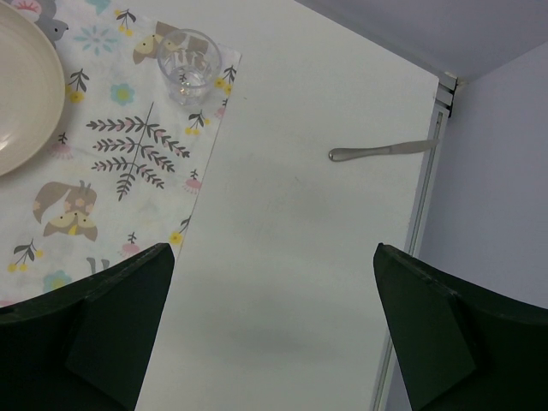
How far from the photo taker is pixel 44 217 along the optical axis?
0.34 meters

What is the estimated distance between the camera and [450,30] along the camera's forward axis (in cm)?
47.1

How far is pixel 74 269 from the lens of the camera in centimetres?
34.6

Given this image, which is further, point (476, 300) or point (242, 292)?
point (242, 292)

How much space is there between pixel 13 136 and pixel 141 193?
13.6 cm

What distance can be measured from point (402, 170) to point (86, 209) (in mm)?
408

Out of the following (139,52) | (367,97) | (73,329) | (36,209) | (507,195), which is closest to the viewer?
(73,329)

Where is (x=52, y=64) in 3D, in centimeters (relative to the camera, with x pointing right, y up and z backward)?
(-22.9, 14.6, -35.0)

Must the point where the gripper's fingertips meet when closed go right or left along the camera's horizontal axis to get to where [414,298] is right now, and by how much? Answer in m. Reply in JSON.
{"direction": "right", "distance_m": 0.045}

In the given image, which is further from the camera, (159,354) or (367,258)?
(367,258)

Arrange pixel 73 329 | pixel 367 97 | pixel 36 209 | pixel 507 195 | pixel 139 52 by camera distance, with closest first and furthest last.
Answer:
pixel 73 329 < pixel 36 209 < pixel 139 52 < pixel 507 195 < pixel 367 97

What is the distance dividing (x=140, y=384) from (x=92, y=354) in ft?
0.13

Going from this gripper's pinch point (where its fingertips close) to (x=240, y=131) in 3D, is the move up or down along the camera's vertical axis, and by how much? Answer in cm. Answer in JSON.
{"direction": "up", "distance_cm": 11.0}

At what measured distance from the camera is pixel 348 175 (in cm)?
45.5

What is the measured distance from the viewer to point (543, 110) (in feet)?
1.37

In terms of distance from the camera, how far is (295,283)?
415 mm

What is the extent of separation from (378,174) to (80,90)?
1.257 feet

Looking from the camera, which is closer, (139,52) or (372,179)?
(139,52)

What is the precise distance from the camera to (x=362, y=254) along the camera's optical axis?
1.468 feet

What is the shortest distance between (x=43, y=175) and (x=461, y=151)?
55.9cm

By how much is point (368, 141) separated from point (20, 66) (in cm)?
42.1

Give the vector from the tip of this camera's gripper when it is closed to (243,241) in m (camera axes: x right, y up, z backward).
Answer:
(-0.033, -0.024, -0.253)

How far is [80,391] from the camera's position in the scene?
0.265 ft

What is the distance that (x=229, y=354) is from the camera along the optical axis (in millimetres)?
383

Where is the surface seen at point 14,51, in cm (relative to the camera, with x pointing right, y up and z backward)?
(-26.8, 16.0, -35.0)

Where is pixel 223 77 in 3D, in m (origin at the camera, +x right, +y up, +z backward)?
(-0.059, 0.158, -0.419)

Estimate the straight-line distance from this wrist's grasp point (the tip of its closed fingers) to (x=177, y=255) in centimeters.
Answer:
25.4
